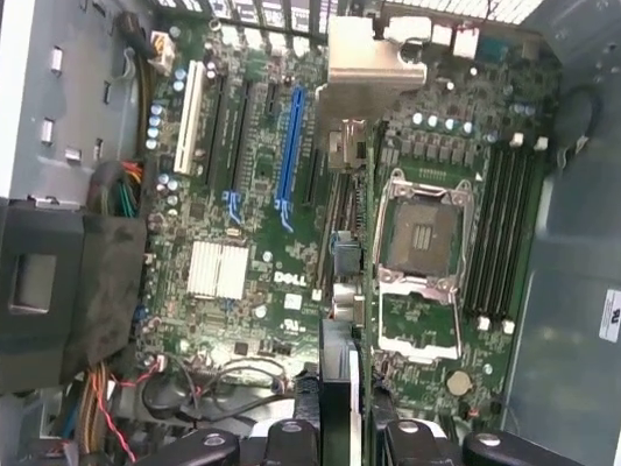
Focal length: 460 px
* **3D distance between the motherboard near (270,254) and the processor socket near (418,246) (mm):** 120
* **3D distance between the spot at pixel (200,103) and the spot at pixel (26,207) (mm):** 171
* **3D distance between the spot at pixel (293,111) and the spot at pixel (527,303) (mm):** 242
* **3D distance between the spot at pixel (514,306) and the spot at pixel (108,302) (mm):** 309
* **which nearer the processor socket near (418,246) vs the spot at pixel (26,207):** spot at pixel (26,207)
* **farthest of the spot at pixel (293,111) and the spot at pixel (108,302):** spot at pixel (293,111)
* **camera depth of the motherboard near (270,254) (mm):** 370
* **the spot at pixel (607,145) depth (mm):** 298
